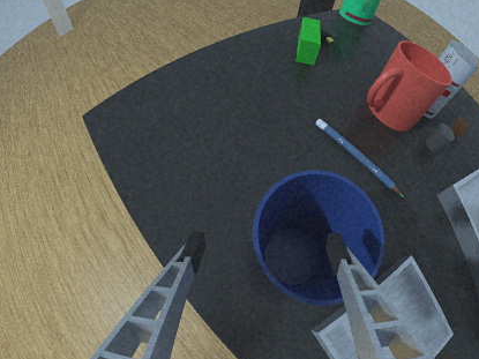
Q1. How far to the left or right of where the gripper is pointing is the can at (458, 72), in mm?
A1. About 259 millimetres right.

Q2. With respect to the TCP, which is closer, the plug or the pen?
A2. That would be the pen.

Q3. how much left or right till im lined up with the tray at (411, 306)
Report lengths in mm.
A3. Roughly 158 millimetres right.

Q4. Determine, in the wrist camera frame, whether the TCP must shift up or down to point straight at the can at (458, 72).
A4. Looks like up.

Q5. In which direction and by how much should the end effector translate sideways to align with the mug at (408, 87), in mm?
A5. For the mug at (408, 87): 169 millimetres right.

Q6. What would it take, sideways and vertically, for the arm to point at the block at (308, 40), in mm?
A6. You'd go 58 millimetres right and 148 millimetres up.

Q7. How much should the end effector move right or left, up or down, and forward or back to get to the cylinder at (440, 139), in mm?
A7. That's 243 millimetres right, 30 millimetres up and 187 millimetres forward.

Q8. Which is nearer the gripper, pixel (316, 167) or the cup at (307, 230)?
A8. I'd say the cup at (307, 230).

